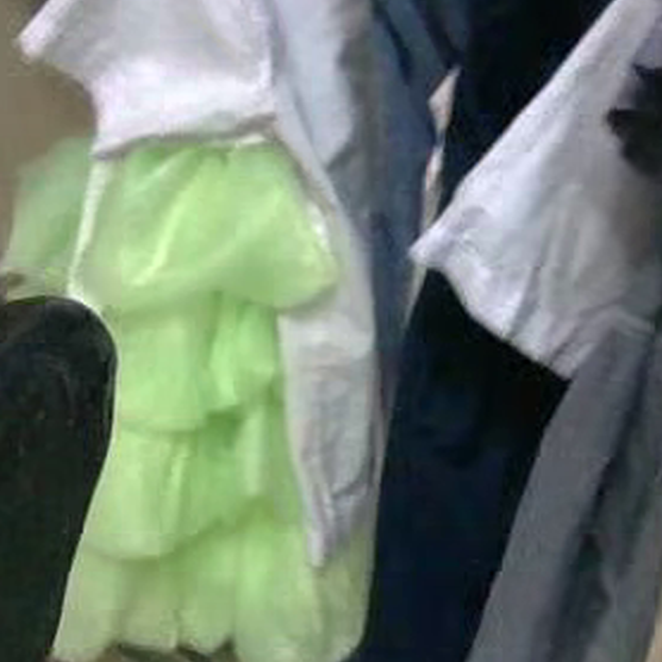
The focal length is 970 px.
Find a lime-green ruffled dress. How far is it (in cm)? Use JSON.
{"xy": [189, 244], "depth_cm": 61.5}
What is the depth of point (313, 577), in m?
0.674
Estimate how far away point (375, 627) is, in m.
0.704
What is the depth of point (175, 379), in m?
0.624
